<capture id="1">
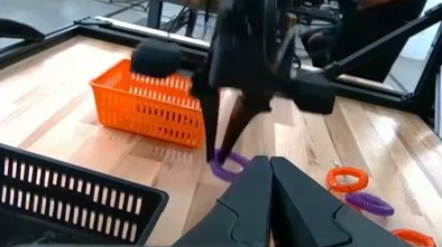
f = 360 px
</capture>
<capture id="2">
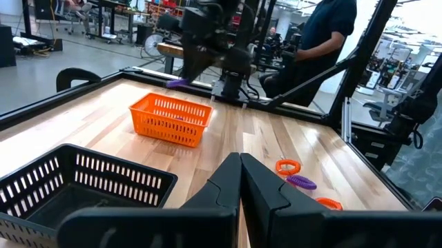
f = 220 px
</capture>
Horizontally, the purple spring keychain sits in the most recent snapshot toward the right.
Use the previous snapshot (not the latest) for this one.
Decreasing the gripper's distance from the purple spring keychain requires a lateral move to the right.
